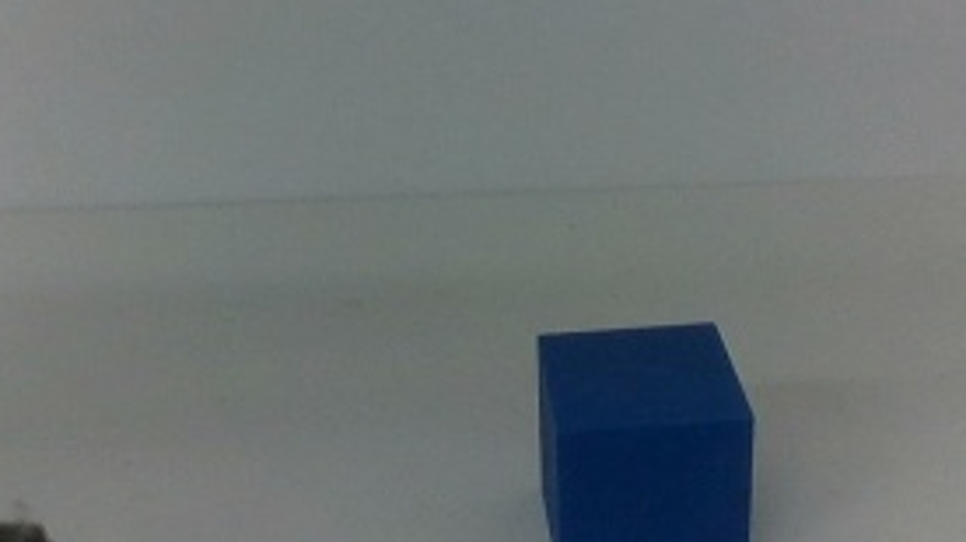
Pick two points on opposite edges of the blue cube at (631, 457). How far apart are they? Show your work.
True span ≈ 5.2 cm
Endpoints: (545, 463), (755, 450)
Span in pixels = √((755 − 545)² + (463 − 450)²) = 210 px
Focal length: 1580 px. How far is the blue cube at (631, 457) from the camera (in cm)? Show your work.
Depth = focal length × true span ÷ span in pixels = 1580 × 5.2 ÷ 210 = 39.1 cm
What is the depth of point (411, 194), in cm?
66.4
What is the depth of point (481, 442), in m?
0.490
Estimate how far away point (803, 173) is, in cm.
66.9
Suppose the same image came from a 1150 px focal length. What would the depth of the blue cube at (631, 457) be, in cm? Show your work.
Depth = focal length × true span ÷ span in pixels = 1150 × 5.2 ÷ 210 = 28.5 cm
